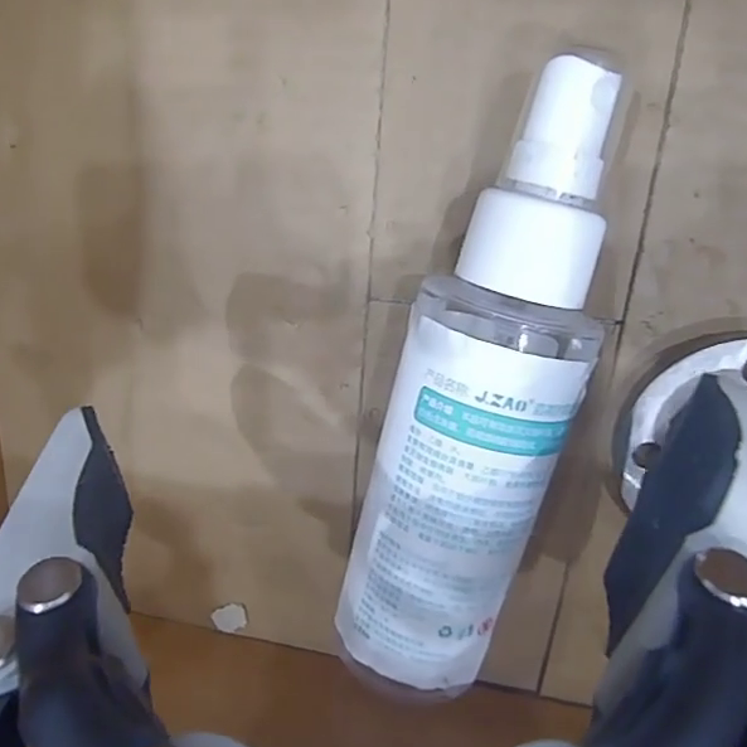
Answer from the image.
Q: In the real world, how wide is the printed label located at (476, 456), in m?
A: 0.034
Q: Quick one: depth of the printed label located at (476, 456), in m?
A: 0.115
